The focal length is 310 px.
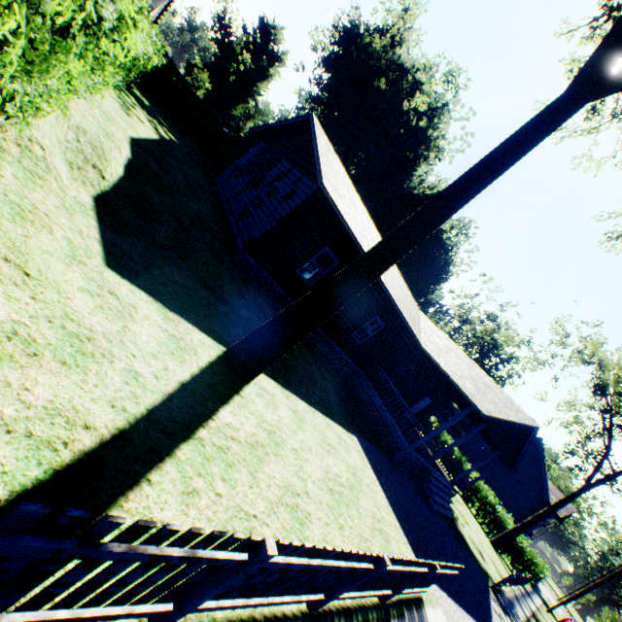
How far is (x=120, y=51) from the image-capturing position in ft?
18.3

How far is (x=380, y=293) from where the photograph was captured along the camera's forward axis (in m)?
14.6

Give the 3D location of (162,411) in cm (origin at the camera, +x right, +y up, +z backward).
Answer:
(-206, -139, -431)

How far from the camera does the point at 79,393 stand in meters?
3.44

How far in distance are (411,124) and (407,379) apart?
1143 inches

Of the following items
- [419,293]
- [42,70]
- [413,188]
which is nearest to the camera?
[42,70]

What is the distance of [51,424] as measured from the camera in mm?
2984

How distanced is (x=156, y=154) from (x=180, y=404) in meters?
9.16

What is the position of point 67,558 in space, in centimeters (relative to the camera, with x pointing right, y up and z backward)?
(-127, -129, -162)

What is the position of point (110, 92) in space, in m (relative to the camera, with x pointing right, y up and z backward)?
(-6.62, 7.20, -10.27)

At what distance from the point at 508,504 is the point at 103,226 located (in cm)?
4811

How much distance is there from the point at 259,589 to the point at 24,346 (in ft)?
11.5

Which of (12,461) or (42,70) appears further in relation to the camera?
(42,70)

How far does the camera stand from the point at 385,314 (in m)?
15.6

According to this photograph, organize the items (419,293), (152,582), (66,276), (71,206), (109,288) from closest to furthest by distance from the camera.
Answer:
(152,582)
(66,276)
(109,288)
(71,206)
(419,293)

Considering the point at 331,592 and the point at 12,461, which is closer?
the point at 12,461

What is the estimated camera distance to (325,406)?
11016 mm

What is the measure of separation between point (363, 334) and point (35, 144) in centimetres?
1630

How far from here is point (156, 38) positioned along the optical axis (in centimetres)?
953

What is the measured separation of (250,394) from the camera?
6.84 m

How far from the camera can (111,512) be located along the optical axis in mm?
2928

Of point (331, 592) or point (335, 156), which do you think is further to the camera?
point (335, 156)

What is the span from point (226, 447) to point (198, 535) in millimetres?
3086
